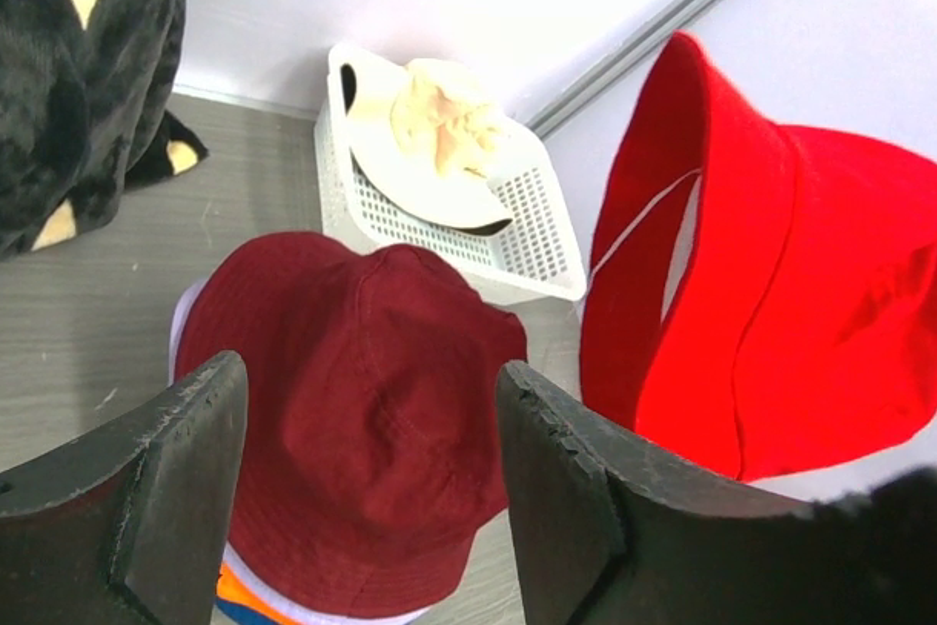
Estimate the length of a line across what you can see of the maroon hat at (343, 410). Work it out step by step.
True size ≈ 19.7 cm
Edge pixels: (316, 610), (364, 257)
Size in the image = √((364 − 316)² + (610 − 257)²) = 356 px
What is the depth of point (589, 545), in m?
0.082
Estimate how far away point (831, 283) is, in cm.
25.9
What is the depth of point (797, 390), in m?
0.280
